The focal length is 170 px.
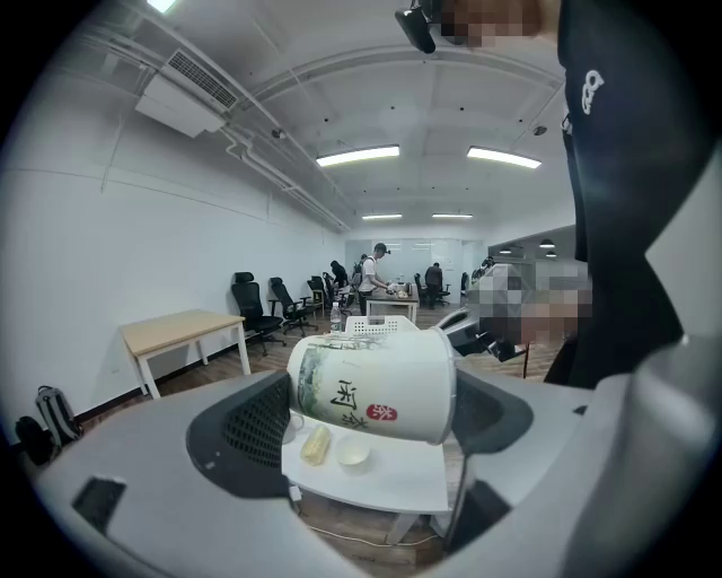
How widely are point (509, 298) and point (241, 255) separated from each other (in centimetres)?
312.2

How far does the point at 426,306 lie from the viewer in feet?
17.733

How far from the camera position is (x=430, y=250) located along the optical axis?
560.1 cm

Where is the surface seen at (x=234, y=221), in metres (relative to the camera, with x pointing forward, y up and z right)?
(2.156, 1.039, -2.010)

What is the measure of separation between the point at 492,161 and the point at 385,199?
11.088 feet

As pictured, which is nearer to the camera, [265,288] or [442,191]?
[265,288]

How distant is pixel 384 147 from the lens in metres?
1.872

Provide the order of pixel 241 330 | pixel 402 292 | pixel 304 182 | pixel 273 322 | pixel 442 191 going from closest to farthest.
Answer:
pixel 241 330 < pixel 273 322 < pixel 402 292 < pixel 304 182 < pixel 442 191

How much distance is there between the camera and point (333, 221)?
16.605ft

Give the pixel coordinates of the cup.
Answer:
(378, 384)

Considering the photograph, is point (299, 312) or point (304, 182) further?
point (304, 182)

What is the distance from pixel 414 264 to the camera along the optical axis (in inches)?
226.04

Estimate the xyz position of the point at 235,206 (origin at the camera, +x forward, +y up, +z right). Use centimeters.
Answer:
(213.5, 129.9, -201.8)

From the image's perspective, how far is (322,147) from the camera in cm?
273.1

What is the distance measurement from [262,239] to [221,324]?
83.28 inches

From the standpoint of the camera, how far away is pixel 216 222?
6.071 feet

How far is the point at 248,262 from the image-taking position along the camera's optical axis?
8.255ft

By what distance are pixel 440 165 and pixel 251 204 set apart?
4054 mm
